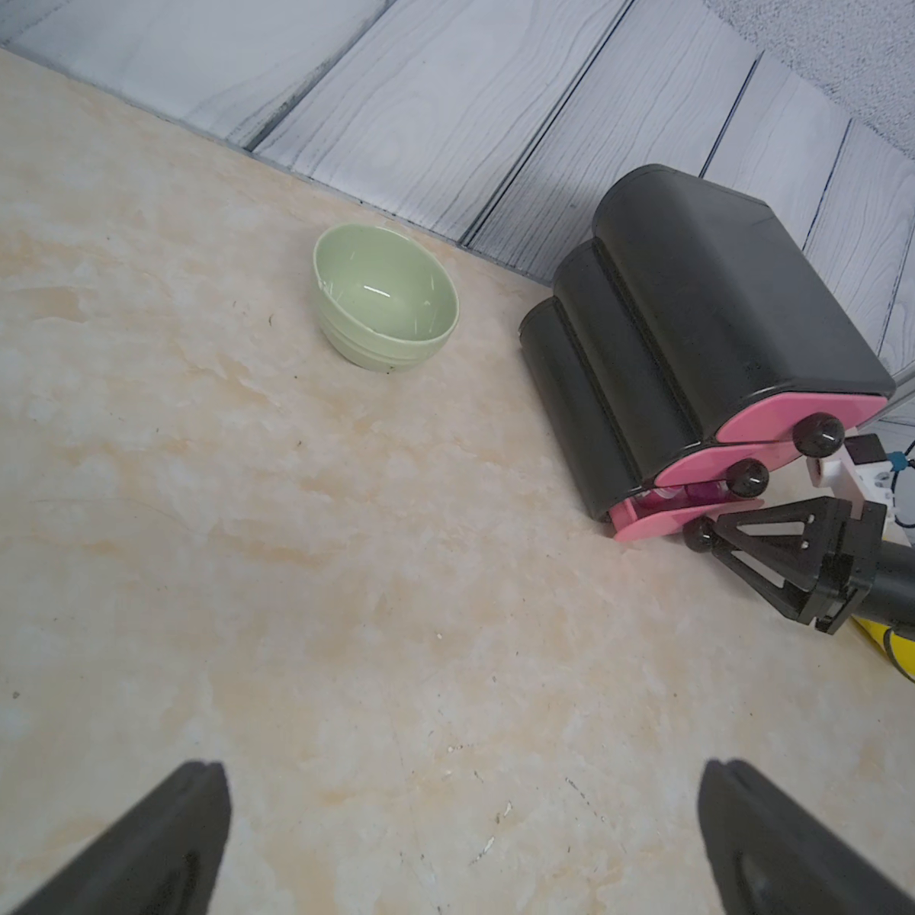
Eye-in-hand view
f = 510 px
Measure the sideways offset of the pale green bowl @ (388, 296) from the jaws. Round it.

Left: 5 centimeters

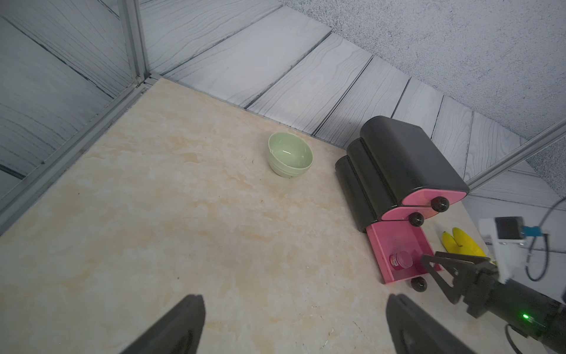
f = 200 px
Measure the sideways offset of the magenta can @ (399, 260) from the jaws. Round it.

Right: 24 centimeters

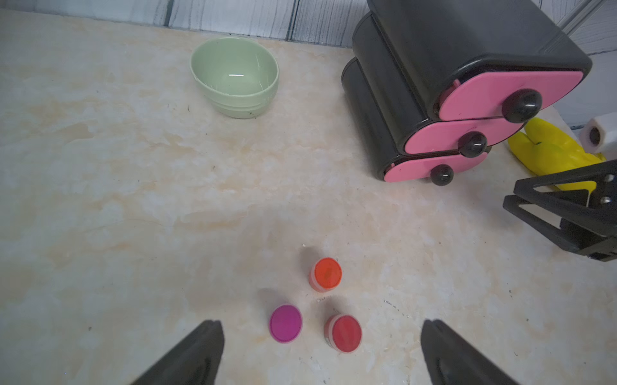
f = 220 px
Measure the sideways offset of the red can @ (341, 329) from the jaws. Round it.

Right: 3 centimeters

